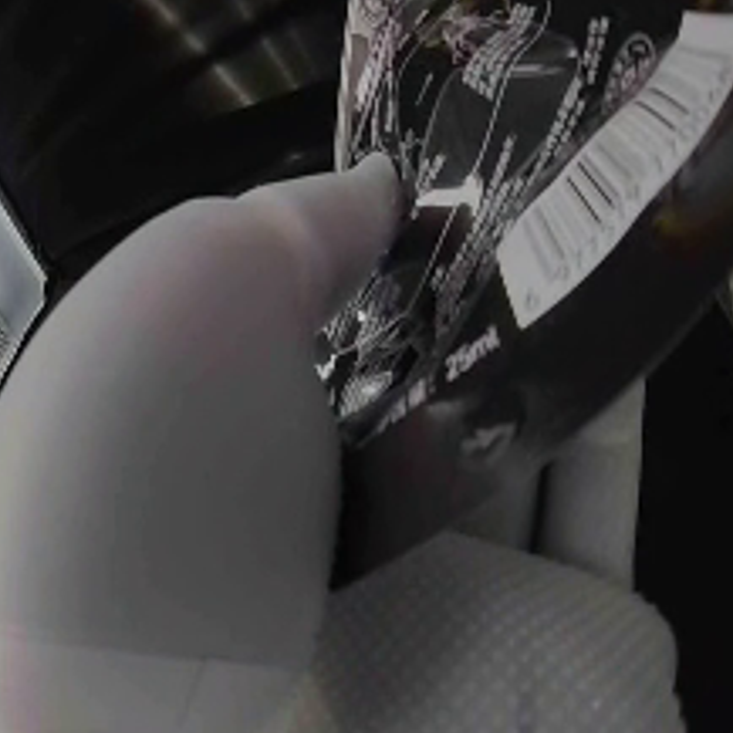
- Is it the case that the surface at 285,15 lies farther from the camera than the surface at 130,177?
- No.
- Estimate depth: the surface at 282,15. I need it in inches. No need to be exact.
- The distance between the camera and the surface at 282,15 comes out to 37 in.
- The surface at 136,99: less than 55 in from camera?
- Yes.
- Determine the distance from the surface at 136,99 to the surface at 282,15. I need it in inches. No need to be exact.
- The straight-line distance between the surface at 136,99 and the surface at 282,15 is 18 in.
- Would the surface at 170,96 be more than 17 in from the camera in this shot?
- Yes.
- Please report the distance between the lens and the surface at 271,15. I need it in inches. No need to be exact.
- The surface at 271,15 appears at a camera distance of 37 in.
